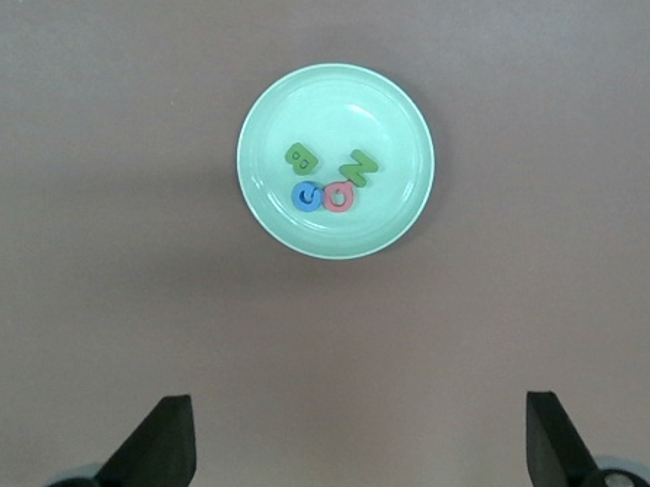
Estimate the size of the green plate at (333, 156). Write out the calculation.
Actual size ≈ 19.7 cm
Edges: (237, 161), (434, 161)
Apparent size = 434 - 237 = 197 px
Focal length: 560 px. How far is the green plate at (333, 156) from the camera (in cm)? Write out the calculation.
Distance from the camera = focal length * actual size / apparent size = 560 * 19.7 / 197 = 56.0 cm
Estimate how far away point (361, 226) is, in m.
0.59
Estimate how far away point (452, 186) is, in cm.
59.2
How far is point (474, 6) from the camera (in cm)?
55.6
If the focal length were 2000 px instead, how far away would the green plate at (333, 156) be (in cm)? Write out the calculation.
Distance from the camera = focal length * actual size / apparent size = 2000 * 19.7 / 197 = 200.0 cm
